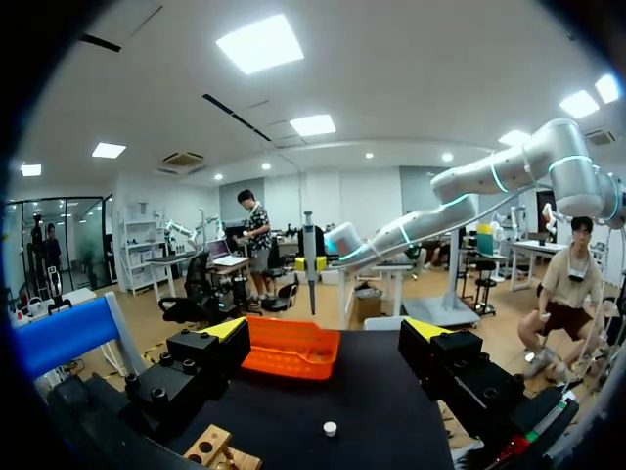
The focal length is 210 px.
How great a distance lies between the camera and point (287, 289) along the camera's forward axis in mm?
1798

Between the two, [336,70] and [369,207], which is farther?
[369,207]

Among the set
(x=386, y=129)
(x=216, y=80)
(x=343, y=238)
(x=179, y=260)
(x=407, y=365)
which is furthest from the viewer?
(x=386, y=129)

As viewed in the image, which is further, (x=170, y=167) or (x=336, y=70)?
(x=170, y=167)

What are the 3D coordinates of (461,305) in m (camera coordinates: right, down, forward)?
(1.656, 0.722, 2.016)

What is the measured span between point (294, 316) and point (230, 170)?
12.373ft

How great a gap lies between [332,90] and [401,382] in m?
2.56

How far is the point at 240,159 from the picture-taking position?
12.355 feet

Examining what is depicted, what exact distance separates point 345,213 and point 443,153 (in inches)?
110.40

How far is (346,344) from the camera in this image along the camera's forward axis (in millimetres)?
567

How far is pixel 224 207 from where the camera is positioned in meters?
5.85

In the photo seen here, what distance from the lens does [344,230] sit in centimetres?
67.4

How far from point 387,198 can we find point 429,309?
3.50 m

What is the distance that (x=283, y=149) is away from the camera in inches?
143.67

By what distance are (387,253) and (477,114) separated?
2992 mm

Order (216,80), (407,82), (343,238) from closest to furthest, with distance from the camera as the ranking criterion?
(343,238), (216,80), (407,82)

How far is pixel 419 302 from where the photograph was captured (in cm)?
233.0

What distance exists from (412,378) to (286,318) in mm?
2184

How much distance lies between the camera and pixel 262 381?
399 millimetres

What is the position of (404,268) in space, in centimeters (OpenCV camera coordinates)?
(67.0, 19.8, 161.2)

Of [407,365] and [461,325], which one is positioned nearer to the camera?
[407,365]

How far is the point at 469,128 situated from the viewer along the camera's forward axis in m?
2.38

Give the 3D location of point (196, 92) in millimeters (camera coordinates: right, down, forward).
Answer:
(-1339, -1609, 1435)
